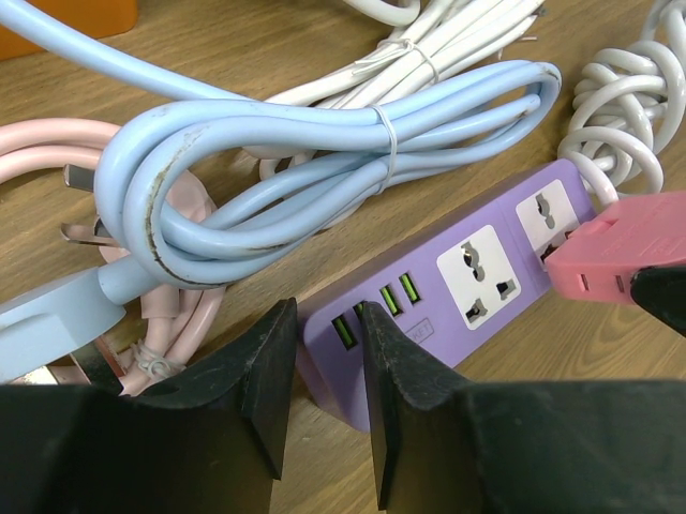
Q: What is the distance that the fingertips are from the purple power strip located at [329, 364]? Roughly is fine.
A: 2 cm
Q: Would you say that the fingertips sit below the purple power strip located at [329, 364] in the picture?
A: no
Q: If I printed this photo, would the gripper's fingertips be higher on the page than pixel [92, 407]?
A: yes
